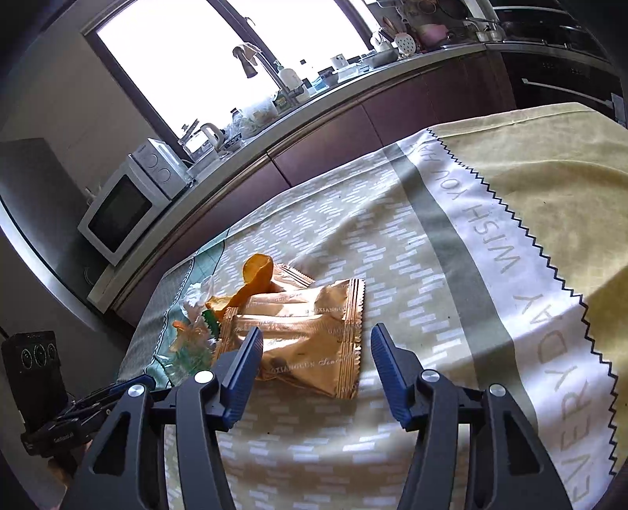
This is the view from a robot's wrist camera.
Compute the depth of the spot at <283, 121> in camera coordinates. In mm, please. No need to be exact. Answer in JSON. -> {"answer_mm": 568}
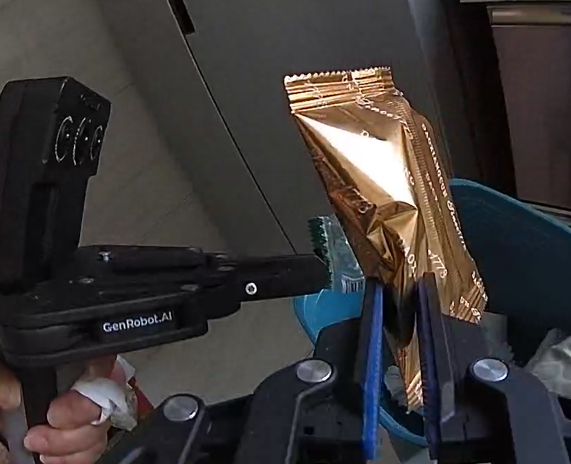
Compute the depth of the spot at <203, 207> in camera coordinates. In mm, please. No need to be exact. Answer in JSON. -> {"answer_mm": 1439}
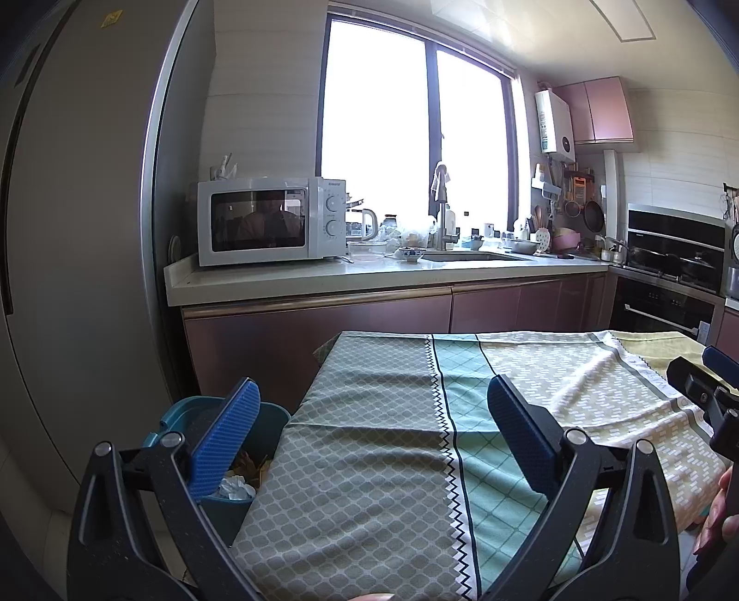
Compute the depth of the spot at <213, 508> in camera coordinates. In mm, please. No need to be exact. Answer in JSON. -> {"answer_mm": 206}
